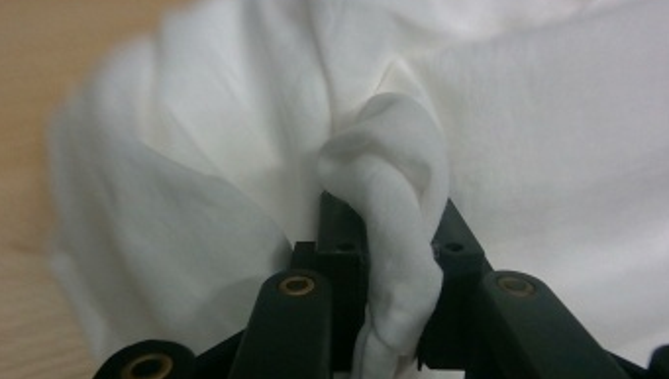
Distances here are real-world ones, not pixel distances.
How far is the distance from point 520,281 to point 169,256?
0.075 m

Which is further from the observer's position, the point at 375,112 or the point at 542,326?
the point at 375,112

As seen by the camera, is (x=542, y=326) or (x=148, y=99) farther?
(x=148, y=99)

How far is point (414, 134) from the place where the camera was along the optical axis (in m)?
0.097

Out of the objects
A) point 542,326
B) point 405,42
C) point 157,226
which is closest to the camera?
point 542,326

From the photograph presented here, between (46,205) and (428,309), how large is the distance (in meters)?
0.111

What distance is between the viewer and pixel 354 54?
0.133 m

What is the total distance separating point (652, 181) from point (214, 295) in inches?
5.79

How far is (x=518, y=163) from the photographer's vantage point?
13.6cm

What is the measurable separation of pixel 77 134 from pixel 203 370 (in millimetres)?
79

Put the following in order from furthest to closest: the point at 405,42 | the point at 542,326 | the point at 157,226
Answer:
the point at 405,42, the point at 157,226, the point at 542,326

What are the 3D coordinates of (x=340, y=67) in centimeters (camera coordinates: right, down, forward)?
(0.2, -3.6, 12.9)

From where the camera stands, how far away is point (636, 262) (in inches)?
5.21

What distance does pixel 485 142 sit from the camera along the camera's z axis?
13.8 centimetres

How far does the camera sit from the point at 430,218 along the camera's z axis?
89 millimetres

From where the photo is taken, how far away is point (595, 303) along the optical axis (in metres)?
0.127

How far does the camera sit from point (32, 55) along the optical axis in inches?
5.96

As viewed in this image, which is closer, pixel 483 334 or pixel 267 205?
pixel 483 334

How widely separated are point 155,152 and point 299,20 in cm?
6.2

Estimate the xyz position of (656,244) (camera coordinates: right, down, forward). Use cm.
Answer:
(10.5, 1.8, 13.6)

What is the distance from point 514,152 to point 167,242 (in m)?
0.108

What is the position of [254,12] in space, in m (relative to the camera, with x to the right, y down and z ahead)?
(-0.025, -0.054, 0.133)

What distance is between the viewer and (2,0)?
16.2 centimetres
